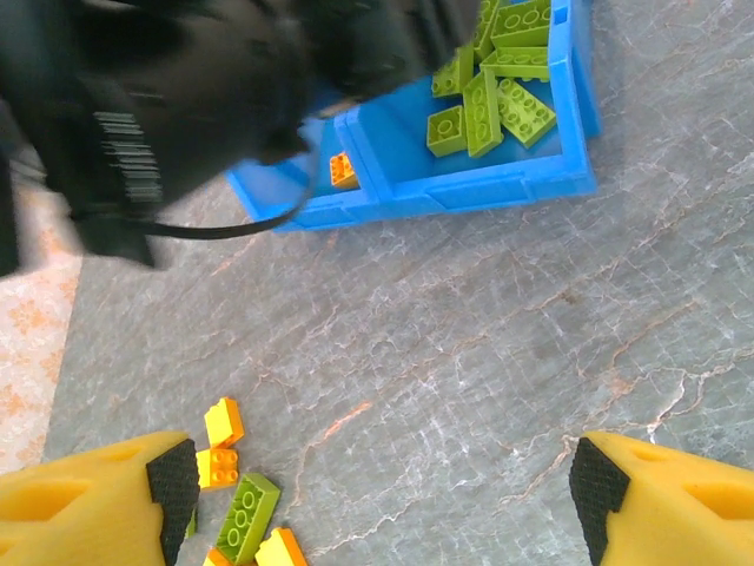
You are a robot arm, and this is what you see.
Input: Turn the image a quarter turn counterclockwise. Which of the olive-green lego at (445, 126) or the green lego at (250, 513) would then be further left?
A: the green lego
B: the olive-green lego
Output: B
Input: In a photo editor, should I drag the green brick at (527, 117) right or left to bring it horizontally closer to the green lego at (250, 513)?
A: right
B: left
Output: B
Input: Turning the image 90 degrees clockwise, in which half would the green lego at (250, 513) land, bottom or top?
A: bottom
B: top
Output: B
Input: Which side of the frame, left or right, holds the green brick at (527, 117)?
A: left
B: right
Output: B
